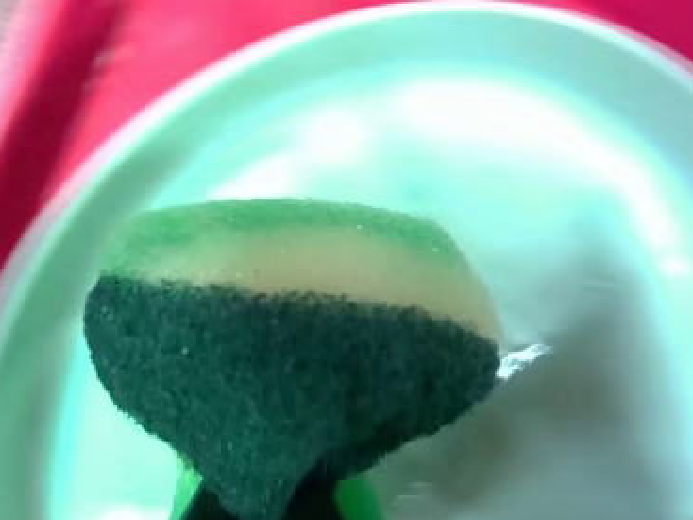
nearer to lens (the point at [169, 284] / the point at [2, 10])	the point at [169, 284]
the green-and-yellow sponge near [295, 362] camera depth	70 mm
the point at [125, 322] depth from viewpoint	70 mm
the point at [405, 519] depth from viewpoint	152 mm
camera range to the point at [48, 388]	127 mm
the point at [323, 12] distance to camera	132 mm
